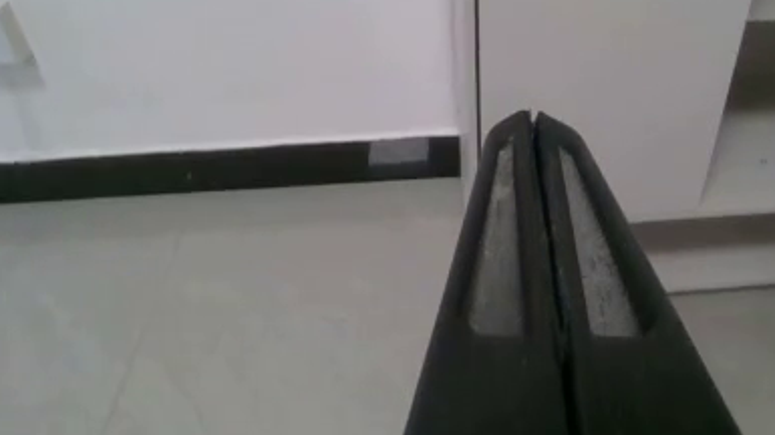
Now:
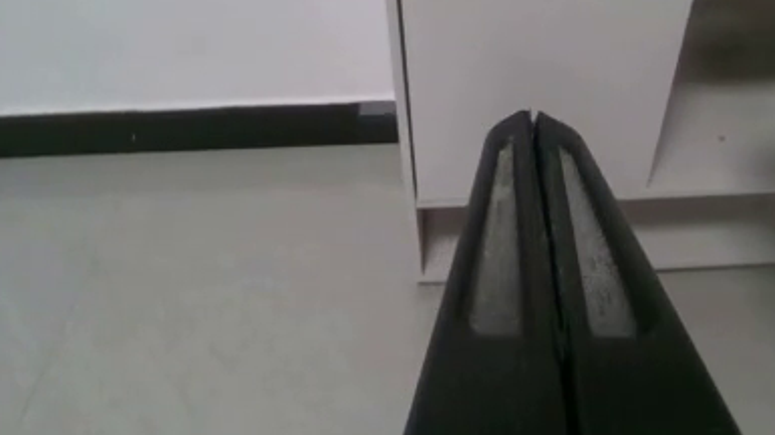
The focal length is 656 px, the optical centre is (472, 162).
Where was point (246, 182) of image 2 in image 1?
[301, 216]
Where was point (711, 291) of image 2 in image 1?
[756, 309]
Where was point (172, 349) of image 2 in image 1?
[240, 377]
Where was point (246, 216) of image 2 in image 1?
[304, 249]
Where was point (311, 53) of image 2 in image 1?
[364, 91]
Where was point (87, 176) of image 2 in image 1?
[147, 214]
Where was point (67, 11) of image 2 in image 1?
[137, 55]
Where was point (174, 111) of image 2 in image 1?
[232, 150]
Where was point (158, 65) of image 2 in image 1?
[219, 106]
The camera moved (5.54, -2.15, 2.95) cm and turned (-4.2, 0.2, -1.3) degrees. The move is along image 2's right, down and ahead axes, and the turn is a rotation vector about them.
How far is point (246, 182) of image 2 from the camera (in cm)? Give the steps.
Match in image 1: (301, 216)
Lens distortion: small
Without the rotation = (301, 216) rotated by (4.2, -0.2, 1.3) degrees = (298, 164)
Parallax in x = 298 - 246 = 52 px
Pixels from centre = 298 - 472 = -174 px
Depth = (focal length * move right - pixels from centre * move ahead) / parallax = (656 * 5.54 - (-174) * 2.95) / 52 = (3634.24 - (-513.3)) / 52 = 4147.54 / 52 = 79.8 cm
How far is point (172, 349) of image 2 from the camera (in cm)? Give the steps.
Match in image 1: (240, 377)
Lens distortion: small
Without the rotation = (240, 377) rotated by (4.2, -0.2, 1.3) degrees = (238, 320)
Parallax in x = 238 - 172 = 66 px
Pixels from centre = 238 - 472 = -234 px
Depth = (focal length * move right - pixels from centre * move ahead) / parallax = (656 * 5.54 - (-234) * 2.95) / 66 = (3634.24 - (-690.3)) / 66 = 4324.54 / 66 = 65.5 cm
